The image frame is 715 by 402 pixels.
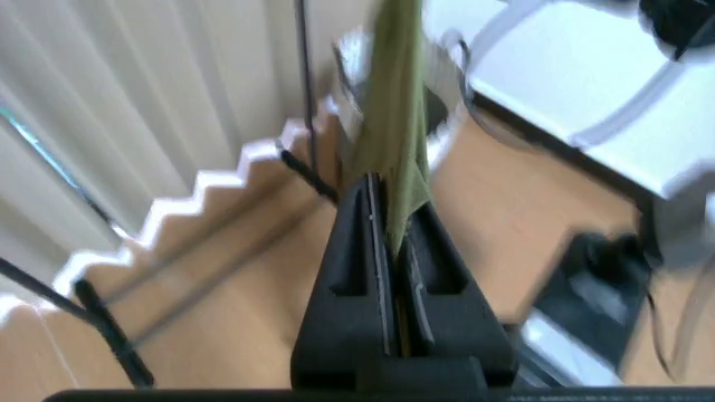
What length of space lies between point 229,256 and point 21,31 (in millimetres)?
710

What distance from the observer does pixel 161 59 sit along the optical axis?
0.898 m

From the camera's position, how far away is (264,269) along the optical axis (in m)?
1.119

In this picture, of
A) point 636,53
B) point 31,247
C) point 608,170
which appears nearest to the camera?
point 31,247

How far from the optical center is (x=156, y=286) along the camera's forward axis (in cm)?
107.6

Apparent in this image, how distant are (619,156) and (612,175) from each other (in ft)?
0.234

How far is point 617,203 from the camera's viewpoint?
4.378 feet

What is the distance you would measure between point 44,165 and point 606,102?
1.631 metres

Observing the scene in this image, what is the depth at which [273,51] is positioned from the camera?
3.660 ft

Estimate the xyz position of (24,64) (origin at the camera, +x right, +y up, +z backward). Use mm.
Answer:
(-648, 262, -711)

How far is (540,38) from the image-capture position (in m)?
1.281

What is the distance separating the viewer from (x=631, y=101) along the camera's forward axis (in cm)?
119.9

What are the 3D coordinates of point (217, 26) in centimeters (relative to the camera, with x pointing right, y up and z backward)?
(-36.4, 45.2, -95.6)

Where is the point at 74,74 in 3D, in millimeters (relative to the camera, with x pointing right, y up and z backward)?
(-607, 268, -782)

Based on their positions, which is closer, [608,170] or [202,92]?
[202,92]

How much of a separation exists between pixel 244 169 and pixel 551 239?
43.02 inches

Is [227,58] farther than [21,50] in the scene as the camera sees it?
Yes

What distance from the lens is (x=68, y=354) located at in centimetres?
96.0

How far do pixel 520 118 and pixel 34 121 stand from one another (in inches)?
60.15

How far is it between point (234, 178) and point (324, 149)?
352 mm

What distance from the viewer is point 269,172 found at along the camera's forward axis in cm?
133.3

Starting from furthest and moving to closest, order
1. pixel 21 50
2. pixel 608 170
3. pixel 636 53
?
pixel 608 170
pixel 636 53
pixel 21 50

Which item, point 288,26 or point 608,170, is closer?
point 288,26
